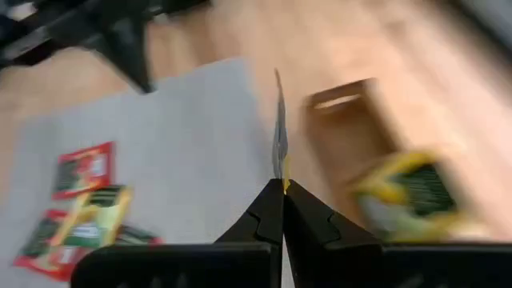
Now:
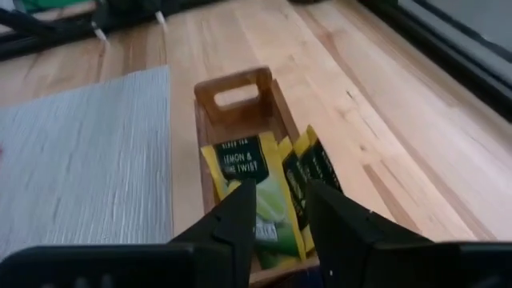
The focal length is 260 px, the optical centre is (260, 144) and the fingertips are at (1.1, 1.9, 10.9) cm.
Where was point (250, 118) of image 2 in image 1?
[343, 117]
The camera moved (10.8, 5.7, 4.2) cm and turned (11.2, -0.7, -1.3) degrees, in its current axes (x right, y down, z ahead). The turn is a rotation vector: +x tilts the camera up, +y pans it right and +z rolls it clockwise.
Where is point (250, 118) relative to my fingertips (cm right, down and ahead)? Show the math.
Match in image 1: (343, 117)
Lens distortion: small
Corrected for the turn = (343, 117) rotated by (-11.2, 0.7, 1.3) degrees = (347, 170)
Parallax in x = 347 − 250 = 97 px
Pixels from centre = 347 − 260 = 87 px
Depth = (focal length × move right − pixels from centre × move ahead) / parallax = (260 × 10.8 − 87 × 4.2) / 97 = (2808 − 365.4) / 97 = 2442.6 / 97 = 25.2 cm
Right of the camera = (x − centre x) × depth / focal length = (250 − 260) × 25.2 / 260 = -1.0 cm
Down from the camera = (y − centre y) × depth / focal length = (118 − 144) × 25.2 / 260 = -2.5 cm
Offset = (right, down, depth) − fingertips = (-1.0, -2.5, 25.2) − (1.1, 1.9, 10.9) = (-2.1, -4.4, 14.3) cm
Is that point where the fingertips would close? no
